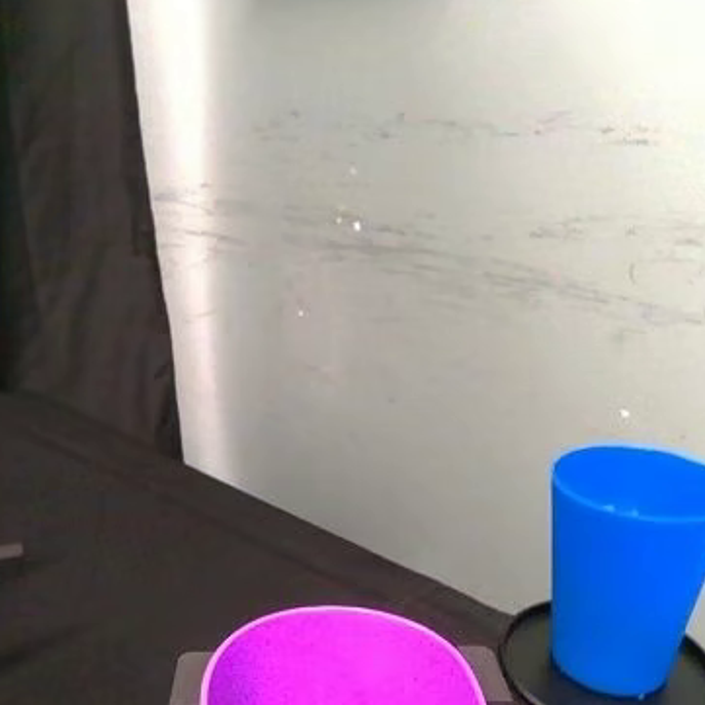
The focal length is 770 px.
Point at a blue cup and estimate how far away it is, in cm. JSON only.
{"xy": [623, 534], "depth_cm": 25.9}
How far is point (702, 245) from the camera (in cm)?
61.6
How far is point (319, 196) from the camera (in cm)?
87.5
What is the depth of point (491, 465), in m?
0.819
